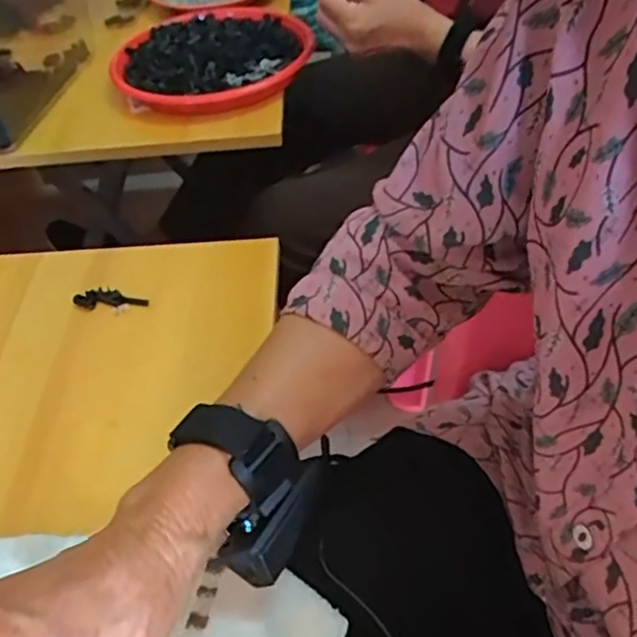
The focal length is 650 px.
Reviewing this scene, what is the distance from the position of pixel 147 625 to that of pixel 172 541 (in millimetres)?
34

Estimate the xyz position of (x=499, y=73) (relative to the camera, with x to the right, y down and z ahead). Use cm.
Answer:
(7.8, -10.5, 28.8)

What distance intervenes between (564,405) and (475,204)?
0.106 meters

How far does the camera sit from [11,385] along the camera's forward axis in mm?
494

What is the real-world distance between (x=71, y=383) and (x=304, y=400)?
0.232 metres

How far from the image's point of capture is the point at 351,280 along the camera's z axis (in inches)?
13.86

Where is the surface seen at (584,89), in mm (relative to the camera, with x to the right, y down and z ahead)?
(101, -87, 254)

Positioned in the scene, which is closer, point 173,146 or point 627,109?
point 627,109

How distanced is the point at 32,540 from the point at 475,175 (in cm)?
32.3

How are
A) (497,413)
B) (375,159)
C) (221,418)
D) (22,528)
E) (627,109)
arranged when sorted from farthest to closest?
(375,159) > (497,413) > (22,528) > (221,418) > (627,109)

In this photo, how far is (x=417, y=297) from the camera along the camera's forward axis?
1.170ft

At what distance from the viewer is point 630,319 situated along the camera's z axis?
276mm

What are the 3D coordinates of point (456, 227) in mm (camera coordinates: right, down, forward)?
(69, -45, 331)

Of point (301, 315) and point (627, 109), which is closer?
point (627, 109)

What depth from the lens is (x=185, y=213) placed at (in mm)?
1149

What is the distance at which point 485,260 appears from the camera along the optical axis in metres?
0.351

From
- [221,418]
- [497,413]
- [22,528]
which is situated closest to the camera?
[221,418]

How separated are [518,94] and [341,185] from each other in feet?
1.759

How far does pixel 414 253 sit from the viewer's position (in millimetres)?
358

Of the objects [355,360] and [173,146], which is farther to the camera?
[173,146]

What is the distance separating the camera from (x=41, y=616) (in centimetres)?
24.0

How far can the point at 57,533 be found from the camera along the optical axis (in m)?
0.386

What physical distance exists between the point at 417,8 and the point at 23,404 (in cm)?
52.6
